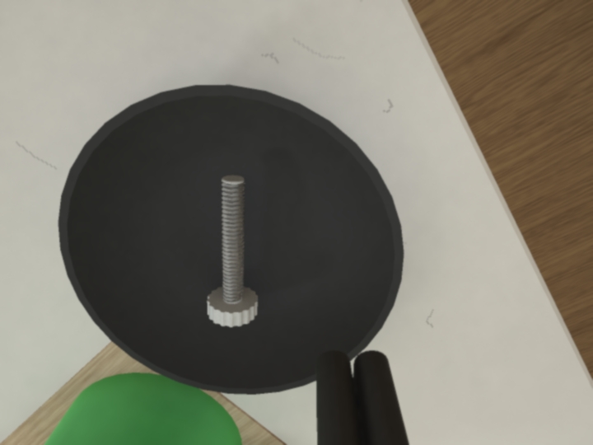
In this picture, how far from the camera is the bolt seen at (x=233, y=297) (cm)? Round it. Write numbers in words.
Sixteen centimetres.
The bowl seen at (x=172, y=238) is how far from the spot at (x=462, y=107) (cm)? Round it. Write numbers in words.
Ninety-nine centimetres.
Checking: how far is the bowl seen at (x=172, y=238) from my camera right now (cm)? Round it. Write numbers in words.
Sixteen centimetres.
